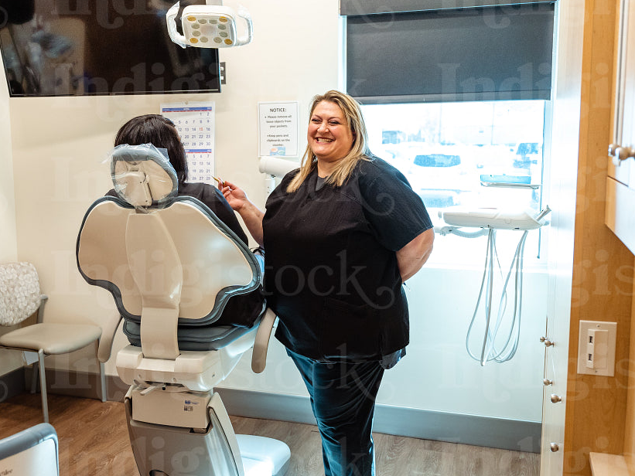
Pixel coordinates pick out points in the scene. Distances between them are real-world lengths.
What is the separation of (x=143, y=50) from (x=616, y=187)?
2664mm

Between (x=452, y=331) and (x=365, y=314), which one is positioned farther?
(x=452, y=331)

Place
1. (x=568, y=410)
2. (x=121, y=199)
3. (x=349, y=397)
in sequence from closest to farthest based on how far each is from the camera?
(x=568, y=410)
(x=121, y=199)
(x=349, y=397)

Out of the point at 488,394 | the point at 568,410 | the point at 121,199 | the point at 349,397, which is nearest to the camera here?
the point at 568,410

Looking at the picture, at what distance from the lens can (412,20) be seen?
344 cm

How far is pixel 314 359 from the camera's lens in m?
2.55

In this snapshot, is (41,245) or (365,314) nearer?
(365,314)

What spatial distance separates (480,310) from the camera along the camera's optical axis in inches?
139

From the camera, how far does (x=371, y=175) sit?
2464 millimetres

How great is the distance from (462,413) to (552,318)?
1.41m

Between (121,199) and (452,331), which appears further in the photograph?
(452,331)

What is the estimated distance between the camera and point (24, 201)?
13.3ft

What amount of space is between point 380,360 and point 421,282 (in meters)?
1.08

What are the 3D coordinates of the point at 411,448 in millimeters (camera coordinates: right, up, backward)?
(428, -983, -3544)

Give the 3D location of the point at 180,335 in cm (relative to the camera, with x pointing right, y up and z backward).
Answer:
(-44, -32, -238)

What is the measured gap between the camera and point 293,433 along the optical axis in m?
3.69

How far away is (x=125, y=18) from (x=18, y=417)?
6.98ft

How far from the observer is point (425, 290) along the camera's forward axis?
3.58 m

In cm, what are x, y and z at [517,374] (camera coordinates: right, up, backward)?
(89, -62, -350)

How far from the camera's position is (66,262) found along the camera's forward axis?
4.04 metres

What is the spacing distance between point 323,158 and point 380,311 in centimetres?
56

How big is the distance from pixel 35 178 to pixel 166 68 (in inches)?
42.5

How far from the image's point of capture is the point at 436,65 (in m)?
3.44
